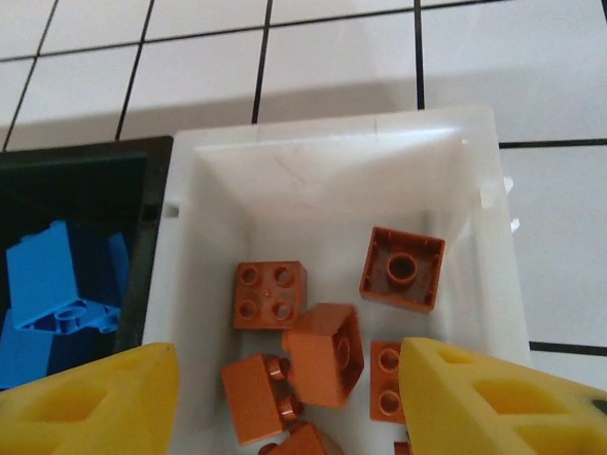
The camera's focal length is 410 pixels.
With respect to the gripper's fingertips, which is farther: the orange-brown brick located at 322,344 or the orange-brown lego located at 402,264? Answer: the orange-brown lego
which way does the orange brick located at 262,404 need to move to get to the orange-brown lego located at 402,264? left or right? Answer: right
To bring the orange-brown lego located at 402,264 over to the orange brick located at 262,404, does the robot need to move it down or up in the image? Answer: down
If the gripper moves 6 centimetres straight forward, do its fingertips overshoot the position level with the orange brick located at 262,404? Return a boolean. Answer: true
